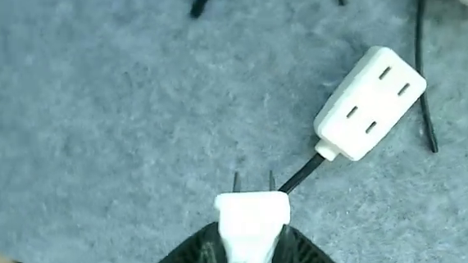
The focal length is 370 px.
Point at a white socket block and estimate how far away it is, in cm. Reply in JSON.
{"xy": [370, 103], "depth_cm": 16.5}
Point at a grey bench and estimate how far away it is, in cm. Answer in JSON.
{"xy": [120, 121], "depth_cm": 19.3}
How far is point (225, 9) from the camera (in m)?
0.173
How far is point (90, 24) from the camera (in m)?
0.176
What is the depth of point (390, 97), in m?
0.164
